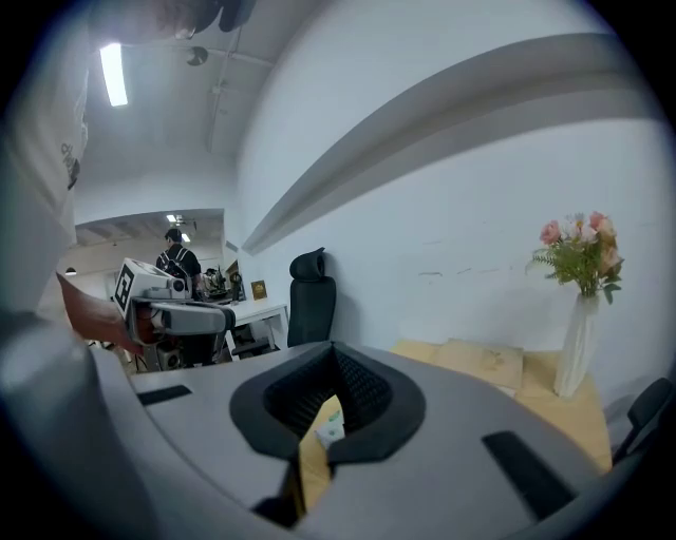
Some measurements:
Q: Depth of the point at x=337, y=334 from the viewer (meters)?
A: 0.896 m.
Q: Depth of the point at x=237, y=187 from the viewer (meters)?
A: 2.107 m.
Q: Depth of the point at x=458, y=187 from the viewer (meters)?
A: 0.369 m.
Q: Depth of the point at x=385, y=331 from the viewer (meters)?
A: 0.639 m.
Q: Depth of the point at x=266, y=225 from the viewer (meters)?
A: 1.333 m.
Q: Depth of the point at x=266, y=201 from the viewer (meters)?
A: 1.065 m.
